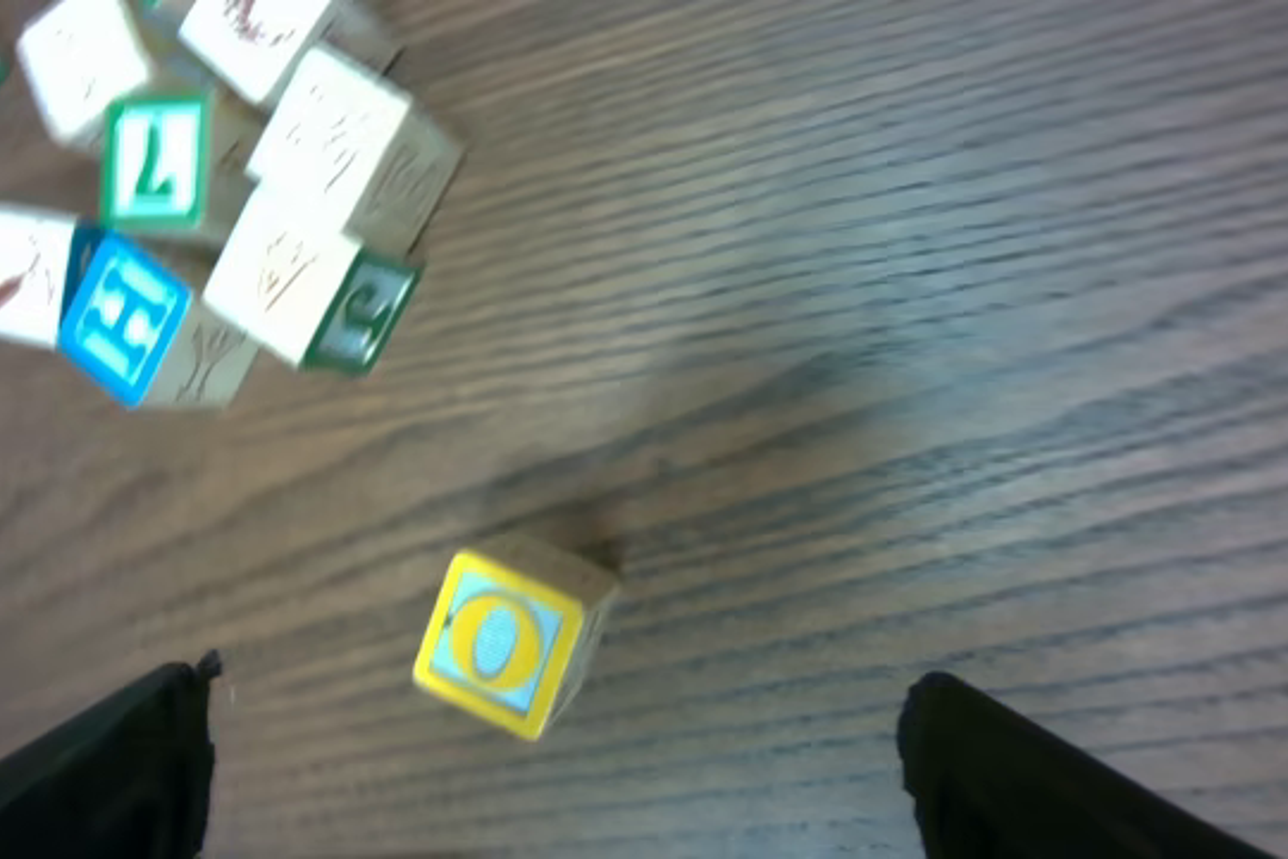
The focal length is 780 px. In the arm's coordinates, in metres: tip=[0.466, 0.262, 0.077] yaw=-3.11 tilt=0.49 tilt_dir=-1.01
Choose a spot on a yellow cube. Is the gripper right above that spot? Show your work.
Yellow cube: at (525, 597)
Going straight down, the gripper lands at: (670, 577)
Offset right in the image ≈ -0.024 m
Offset up in the image ≈ 0.001 m
Image right, in the arm's axes = (cos(yaw), sin(yaw)) = (cos(-3.11), sin(-3.11)) = (-1.000, -0.032)
Image up, in the arm's axes = (-sin(yaw), cos(yaw)) = (0.032, -1.000)
Move = offset right × image right + offset up × image up = -0.024 × (-1.000, -0.032) + 0.001 × (0.032, -1.000) = (0.024, 0.000) m
New position = tip + move = (0.466, 0.262) + (0.024, 0.000) = (0.490, 0.262) m
Length of the move = √(0.024² + 0.000²) = 0.024 m
Lined up (within 0.02 m)? 0.024 ≥ 0.02, so no
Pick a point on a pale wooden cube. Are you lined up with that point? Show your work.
Pale wooden cube: at (356, 151)
Going straight down, the gripper lands at: (670, 577)
Offset right in the image ≈ -0.063 m
Offset up in the image ≈ 0.092 m
Image right, in the arm's axes = (cos(yaw), sin(yaw)) = (cos(-3.11), sin(-3.11)) = (-1.000, -0.032)
Image up, in the arm's axes = (-sin(yaw), cos(yaw)) = (0.032, -1.000)
Move = offset right × image right + offset up × image up = -0.063 × (-1.000, -0.032) + 0.092 × (0.032, -1.000) = (0.066, -0.090) m
New position = tip + move = (0.466, 0.262) + (0.066, -0.090) = (0.532, 0.172) m
Length of the move = √(0.066² + (-0.090)²) = 0.112 m
Lined up (within 0.02 m)? 0.112 ≥ 0.02, so no
